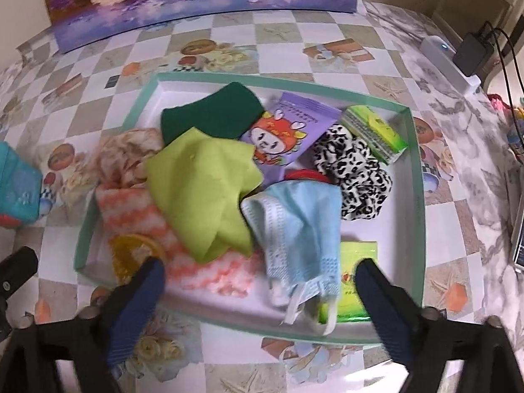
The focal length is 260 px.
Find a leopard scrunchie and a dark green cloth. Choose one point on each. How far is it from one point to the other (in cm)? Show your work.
Leopard scrunchie: at (357, 177), depth ≈ 19.5 cm
Dark green cloth: at (211, 114), depth ≈ 23.0 cm
Difference in the image plane ≈ 13.7 cm
Depth difference = 23.0 - 19.5 = 3.5 cm
Total distance = √(difference in the image plane² + depth difference²) = √(13.7² + 3.5²) = 14.1 cm
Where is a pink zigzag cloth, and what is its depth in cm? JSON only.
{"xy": [135, 215], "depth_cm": 17.8}
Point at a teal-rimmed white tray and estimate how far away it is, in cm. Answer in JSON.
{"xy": [418, 185], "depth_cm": 20.4}
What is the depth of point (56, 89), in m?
0.319
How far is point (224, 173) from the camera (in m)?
0.169
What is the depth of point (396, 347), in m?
0.063
